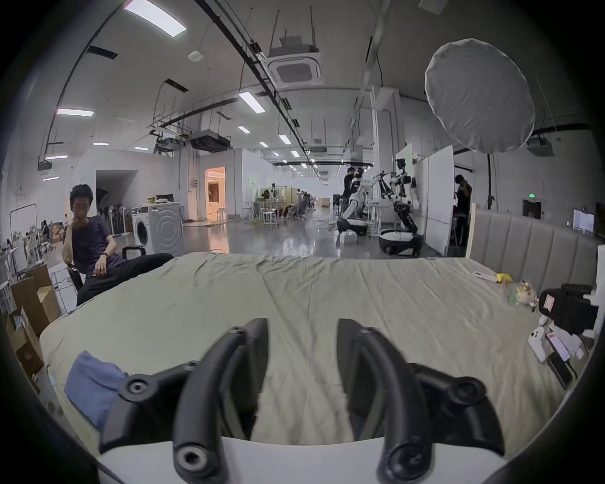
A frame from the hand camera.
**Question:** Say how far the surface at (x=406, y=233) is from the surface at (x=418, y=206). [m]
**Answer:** 1.23 m

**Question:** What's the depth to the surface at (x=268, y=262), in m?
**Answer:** 0.93 m

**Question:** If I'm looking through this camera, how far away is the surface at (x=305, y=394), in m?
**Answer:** 0.25 m

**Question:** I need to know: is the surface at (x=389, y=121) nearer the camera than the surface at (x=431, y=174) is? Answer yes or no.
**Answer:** no

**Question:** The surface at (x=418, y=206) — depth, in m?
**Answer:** 3.19 m

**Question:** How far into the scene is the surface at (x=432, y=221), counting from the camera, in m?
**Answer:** 2.72 m

